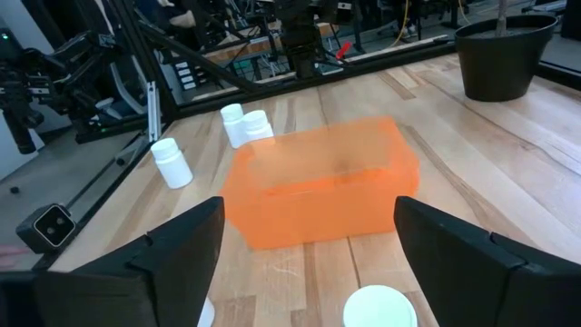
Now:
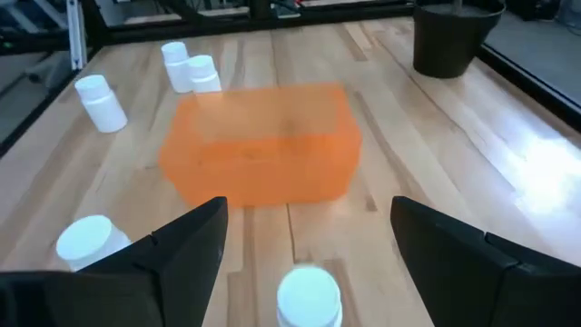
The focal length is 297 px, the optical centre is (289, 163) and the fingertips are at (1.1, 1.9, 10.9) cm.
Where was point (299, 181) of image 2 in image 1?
[356, 208]
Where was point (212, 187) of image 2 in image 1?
[272, 226]
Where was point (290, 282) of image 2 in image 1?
[355, 299]
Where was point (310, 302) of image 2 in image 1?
[380, 319]
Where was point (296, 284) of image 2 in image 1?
[362, 301]
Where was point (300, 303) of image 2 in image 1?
[368, 320]
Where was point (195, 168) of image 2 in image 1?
[254, 208]
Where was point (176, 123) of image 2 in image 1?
[234, 167]
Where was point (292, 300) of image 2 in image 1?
[359, 318]
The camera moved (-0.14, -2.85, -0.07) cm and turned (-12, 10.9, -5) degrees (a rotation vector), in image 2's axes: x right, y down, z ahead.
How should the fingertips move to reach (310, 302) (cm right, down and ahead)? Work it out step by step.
In image 1: (380, 319)
Lens distortion: small
Without the rotation = (380, 319) rotated by (12, -10.9, 5) degrees = (306, 247)
Parallax in y = 247 - 302 = -55 px
Pixels from centre = 247 - 163 = 84 px
Depth = (focal length * move down - pixels from centre * move ahead) / parallax = (297 * (-2.85) - 84 * (-0.07)) / (-55) = (-846.45 - (-5.88)) / (-55) = -840.57 / (-55) = 15.3 cm
Right of the camera = (x - centre x) * depth / focal length = (310 - 289) * 15.3 / 297 = 1.1 cm
Down from the camera = (y - centre y) * depth / focal length = (302 - 163) * 15.3 / 297 = 7.2 cm
From the fingertips = (right, down, depth) - fingertips = (1.1, 7.2, 15.3) - (1.1, 1.9, 10.9) = (0.0, 5.3, 4.4) cm
Between the fingers? no
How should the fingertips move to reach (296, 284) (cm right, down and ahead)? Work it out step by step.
In image 1: (362, 301)
Lens distortion: small
Without the rotation = (362, 301) rotated by (12, -10.9, 5) degrees = (292, 232)
Parallax in y = 232 - 284 = -52 px
Pixels from centre = 232 - 163 = 69 px
Depth = (focal length * move down - pixels from centre * move ahead) / parallax = (297 * (-2.85) - 69 * (-0.07)) / (-52) = (-846.45 - (-4.83)) / (-52) = -841.62 / (-52) = 16.2 cm
Right of the camera = (x - centre x) * depth / focal length = (296 - 289) * 16.2 / 297 = 0.4 cm
Down from the camera = (y - centre y) * depth / focal length = (284 - 163) * 16.2 / 297 = 6.6 cm
From the fingertips = (right, down, depth) - fingertips = (0.4, 6.6, 16.2) - (1.1, 1.9, 10.9) = (-0.7, 4.7, 5.3) cm
Between the fingers? no
